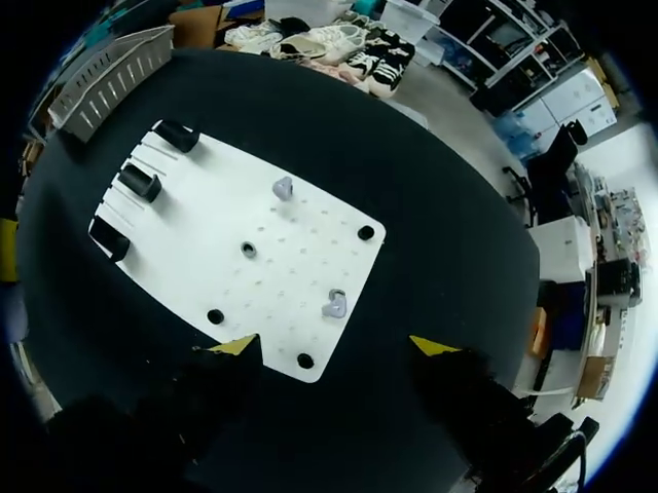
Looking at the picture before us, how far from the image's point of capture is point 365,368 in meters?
0.185

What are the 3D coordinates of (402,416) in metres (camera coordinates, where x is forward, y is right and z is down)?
(0.186, 0.077, 0.178)

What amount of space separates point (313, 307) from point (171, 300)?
0.126 metres

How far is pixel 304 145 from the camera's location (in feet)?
0.667

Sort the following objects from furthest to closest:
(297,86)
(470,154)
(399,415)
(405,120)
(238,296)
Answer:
(470,154)
(405,120)
(297,86)
(399,415)
(238,296)

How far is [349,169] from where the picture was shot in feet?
0.693

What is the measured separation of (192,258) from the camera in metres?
0.155

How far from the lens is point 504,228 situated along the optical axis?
274 mm

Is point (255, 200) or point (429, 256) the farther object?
point (429, 256)

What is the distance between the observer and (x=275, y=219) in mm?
178

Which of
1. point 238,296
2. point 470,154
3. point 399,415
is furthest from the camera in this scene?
point 470,154

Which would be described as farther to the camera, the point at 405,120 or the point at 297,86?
the point at 405,120

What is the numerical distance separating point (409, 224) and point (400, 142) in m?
0.113

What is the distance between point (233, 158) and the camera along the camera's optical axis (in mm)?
175

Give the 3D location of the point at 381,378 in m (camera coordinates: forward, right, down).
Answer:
(0.187, 0.048, 0.119)

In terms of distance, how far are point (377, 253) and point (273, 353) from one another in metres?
0.131

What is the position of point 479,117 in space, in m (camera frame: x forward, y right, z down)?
(1.663, 1.665, -1.604)

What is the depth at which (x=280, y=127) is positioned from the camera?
0.200 metres

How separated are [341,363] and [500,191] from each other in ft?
6.881

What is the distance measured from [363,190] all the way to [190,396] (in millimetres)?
213

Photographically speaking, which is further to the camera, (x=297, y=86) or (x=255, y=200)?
(x=297, y=86)

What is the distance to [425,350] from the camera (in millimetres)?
81

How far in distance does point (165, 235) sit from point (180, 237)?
18 mm
